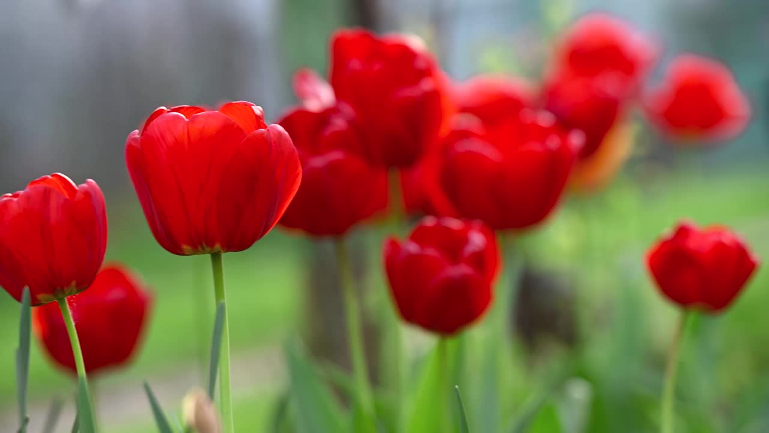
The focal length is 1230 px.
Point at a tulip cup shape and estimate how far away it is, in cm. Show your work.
Location: (211, 175)
Endpoints: (130, 174), (301, 177)
Apparent size = √((301 − 130)² + (177 − 174)²) = 171 px
Real size ≈ 6.2 cm
Depth = focal length × real size / apparent size = 1230 × 6.2 / 171 = 44.6 cm
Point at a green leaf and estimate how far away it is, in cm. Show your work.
Location: (24, 359)
Endpoints: (21, 432), (25, 287)
Apparent size = √((25 − 21)² + (432 − 287)²) = 145 px
Real size ≈ 5.3 cm
Depth = focal length × real size / apparent size = 1230 × 5.3 / 145 = 45.0 cm
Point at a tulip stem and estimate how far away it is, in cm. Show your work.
Location: (354, 329)
Endpoints: (340, 239), (368, 418)
Apparent size = √((368 − 340)² + (418 − 239)²) = 181 px
Real size ≈ 8.7 cm
Depth = focal length × real size / apparent size = 1230 × 8.7 / 181 = 59.1 cm
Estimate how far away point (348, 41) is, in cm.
60.1
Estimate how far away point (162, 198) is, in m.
0.449
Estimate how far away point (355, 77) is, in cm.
57.9
